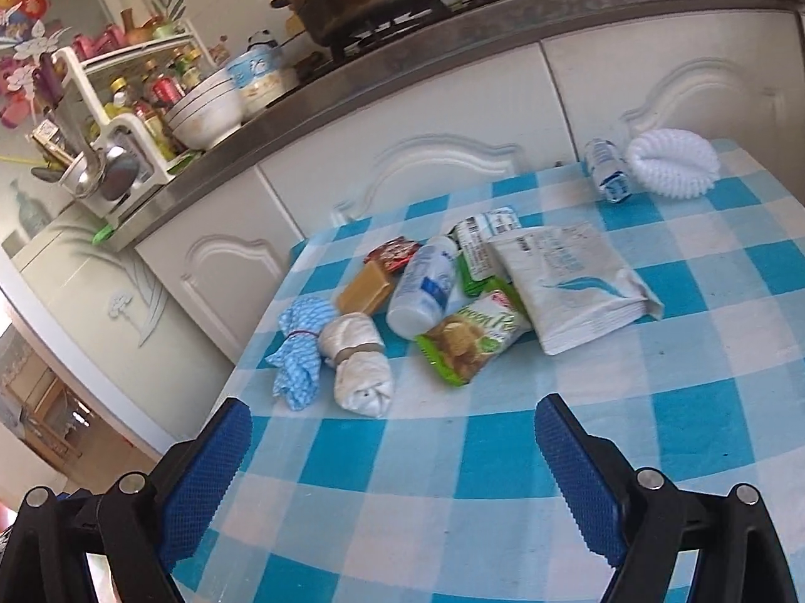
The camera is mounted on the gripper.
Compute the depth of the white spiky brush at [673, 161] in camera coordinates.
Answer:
26.1 centimeters.
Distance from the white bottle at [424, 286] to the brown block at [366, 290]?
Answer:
7.8 centimeters.
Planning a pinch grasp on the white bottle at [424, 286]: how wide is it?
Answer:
3.9 centimeters.
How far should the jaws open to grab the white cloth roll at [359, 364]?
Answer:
3.9 centimeters.
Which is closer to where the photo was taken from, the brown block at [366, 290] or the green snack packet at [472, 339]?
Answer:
The green snack packet.
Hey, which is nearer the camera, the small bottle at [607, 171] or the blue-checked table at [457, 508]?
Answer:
The blue-checked table.
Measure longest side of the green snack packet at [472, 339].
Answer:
7.4 centimeters.
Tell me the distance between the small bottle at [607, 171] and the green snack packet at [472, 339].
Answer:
20.8 centimeters.
